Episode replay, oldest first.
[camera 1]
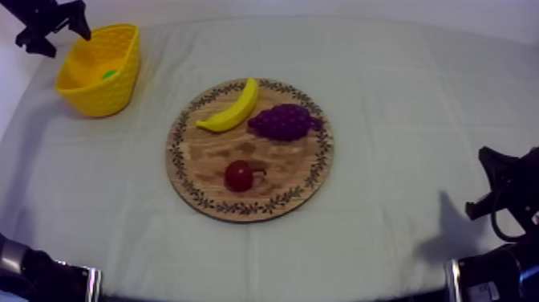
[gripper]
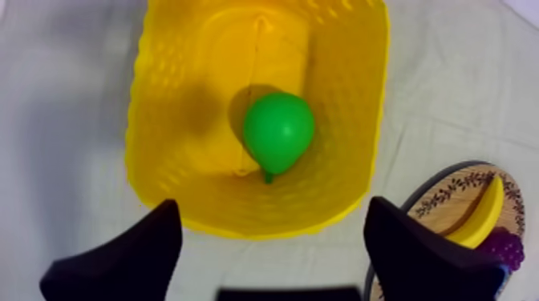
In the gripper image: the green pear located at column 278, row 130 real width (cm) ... 6.8
